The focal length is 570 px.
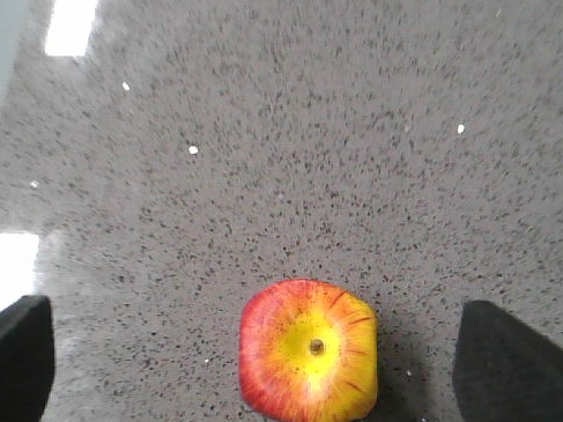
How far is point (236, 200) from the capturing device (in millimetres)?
351

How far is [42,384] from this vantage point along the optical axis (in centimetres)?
10.8

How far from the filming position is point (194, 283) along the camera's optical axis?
0.330 meters

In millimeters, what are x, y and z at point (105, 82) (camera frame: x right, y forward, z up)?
(-120, 385, 88)

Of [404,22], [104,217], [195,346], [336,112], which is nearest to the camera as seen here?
[195,346]

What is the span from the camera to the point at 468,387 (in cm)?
11.1

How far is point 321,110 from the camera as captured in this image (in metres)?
0.377

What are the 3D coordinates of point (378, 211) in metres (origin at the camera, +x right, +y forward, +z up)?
(0.059, 0.349, 0.000)

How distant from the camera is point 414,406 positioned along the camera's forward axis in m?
0.306

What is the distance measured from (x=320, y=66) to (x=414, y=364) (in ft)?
0.665

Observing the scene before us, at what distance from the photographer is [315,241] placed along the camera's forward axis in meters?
0.341

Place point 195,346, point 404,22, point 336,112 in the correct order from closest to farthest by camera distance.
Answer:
point 195,346
point 336,112
point 404,22

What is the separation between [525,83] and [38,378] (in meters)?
0.366

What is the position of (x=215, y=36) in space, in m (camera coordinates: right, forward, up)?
(-0.047, 0.400, 0.124)

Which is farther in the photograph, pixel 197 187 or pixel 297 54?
pixel 297 54

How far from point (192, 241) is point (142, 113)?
98 millimetres

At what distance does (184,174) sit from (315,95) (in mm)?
103

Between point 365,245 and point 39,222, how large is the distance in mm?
197

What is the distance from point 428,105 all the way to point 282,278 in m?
0.152

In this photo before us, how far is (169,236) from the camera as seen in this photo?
0.341 metres

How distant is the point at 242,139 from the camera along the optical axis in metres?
0.368

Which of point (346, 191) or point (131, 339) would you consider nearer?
point (131, 339)
